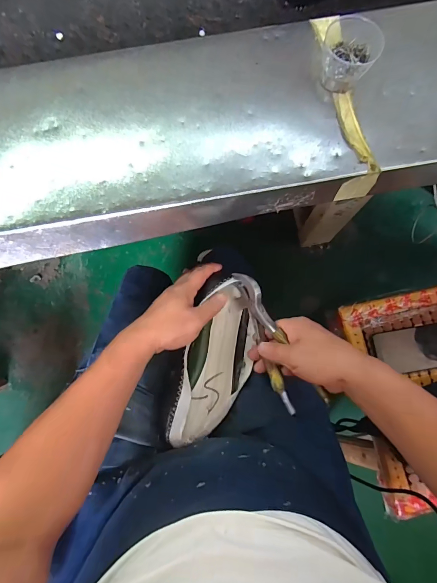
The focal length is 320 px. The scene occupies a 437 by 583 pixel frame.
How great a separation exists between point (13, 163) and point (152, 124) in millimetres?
175

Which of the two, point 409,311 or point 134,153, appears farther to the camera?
point 409,311

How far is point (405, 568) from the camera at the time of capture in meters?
0.839

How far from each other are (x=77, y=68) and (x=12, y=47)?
0.146 meters

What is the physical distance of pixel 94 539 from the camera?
1.208 feet

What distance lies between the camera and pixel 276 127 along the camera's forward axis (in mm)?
388

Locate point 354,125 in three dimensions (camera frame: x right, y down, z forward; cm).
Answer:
(16.2, -19.7, 38.4)

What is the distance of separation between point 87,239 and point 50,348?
2.655ft

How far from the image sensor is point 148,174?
389 millimetres

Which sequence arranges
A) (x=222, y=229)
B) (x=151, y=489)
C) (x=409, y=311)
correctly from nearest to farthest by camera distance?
(x=151, y=489) → (x=409, y=311) → (x=222, y=229)

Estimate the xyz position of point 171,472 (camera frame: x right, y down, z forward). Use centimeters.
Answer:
(-5.4, 21.0, 37.5)

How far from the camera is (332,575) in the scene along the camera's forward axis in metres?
0.256

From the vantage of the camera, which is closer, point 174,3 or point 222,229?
point 174,3

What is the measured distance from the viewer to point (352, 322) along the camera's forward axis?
1.922ft

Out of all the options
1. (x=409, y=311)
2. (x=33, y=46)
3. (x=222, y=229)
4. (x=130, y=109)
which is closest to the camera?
(x=130, y=109)

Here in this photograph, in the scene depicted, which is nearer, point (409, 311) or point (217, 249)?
point (409, 311)

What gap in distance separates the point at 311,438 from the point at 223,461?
127 millimetres

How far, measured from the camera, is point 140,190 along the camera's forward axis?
38.4 centimetres

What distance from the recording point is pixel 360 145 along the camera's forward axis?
0.376 meters

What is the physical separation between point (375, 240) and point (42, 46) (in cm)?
106.2

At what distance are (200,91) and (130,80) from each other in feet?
0.290

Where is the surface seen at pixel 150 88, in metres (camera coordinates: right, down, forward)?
(-0.084, -0.250, 0.399)

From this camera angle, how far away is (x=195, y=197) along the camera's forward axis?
37.7 centimetres
